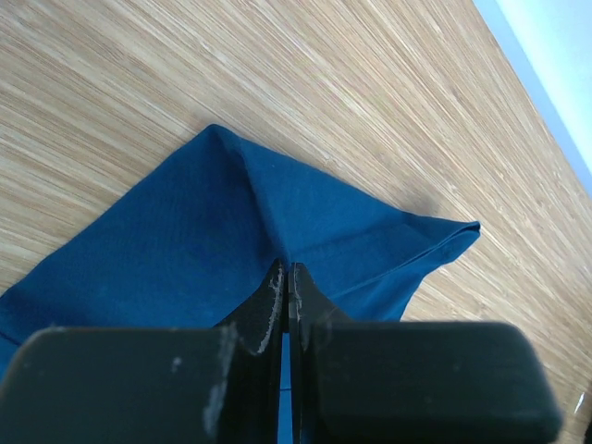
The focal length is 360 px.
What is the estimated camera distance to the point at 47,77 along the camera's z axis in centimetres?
12.5

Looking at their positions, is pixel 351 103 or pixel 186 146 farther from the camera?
pixel 351 103

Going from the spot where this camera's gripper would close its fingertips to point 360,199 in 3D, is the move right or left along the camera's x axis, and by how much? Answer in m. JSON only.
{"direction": "right", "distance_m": 0.039}

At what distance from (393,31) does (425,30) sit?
0.088 feet

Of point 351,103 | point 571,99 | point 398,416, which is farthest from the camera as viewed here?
point 571,99

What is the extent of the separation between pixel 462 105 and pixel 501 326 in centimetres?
24.2

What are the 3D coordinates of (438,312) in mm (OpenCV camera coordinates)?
(105, 65, 269)

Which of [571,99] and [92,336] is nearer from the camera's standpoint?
[92,336]

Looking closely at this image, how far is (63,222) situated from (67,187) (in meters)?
0.013

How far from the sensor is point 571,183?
34.4cm

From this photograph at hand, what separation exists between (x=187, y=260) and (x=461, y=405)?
146 mm

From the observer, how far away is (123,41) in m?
0.135

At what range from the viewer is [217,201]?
163 millimetres

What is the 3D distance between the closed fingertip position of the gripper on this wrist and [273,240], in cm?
3.4

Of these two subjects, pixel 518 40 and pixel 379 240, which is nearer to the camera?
pixel 379 240

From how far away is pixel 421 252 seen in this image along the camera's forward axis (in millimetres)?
224

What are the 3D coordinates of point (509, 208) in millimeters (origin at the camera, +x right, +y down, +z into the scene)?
(173, -13, 293)

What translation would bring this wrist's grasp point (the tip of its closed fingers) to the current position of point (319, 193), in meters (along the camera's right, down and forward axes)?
(0.015, -0.034, 0.041)

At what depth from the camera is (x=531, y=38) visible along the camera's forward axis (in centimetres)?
27.5

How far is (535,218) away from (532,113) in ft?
0.303

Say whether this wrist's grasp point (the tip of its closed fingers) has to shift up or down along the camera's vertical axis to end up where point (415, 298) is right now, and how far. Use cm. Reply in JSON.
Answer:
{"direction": "down", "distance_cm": 3.3}

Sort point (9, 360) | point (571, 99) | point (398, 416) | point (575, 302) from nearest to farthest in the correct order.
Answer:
1. point (398, 416)
2. point (9, 360)
3. point (571, 99)
4. point (575, 302)

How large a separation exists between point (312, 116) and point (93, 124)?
3.86 inches

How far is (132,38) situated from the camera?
0.136m

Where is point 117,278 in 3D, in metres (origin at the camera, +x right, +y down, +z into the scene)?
(-0.073, 0.022, 0.148)

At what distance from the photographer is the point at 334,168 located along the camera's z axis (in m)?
0.195

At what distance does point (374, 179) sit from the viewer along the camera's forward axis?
21.2 centimetres
